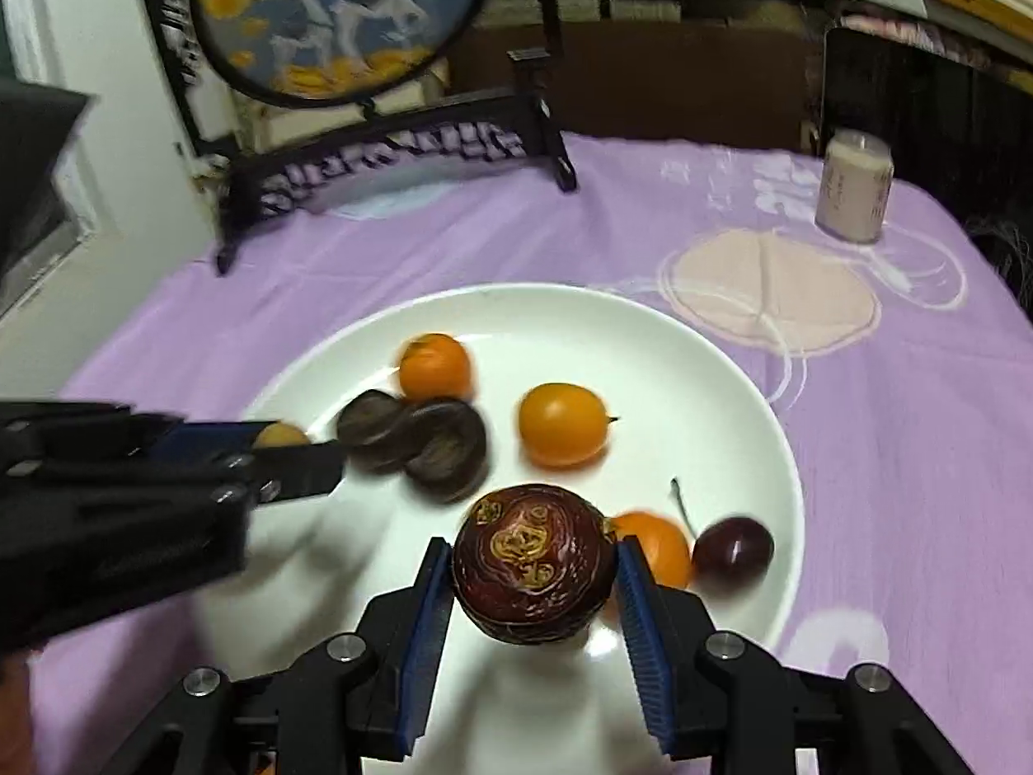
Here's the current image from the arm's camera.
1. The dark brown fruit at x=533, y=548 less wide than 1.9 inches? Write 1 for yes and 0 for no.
1
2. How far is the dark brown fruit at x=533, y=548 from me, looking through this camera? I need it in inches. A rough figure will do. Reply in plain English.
Close to 4 inches.
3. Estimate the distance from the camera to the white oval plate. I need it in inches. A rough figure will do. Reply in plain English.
It's 6 inches away.
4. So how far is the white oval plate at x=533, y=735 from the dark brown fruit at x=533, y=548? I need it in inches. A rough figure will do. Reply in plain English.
~3 inches
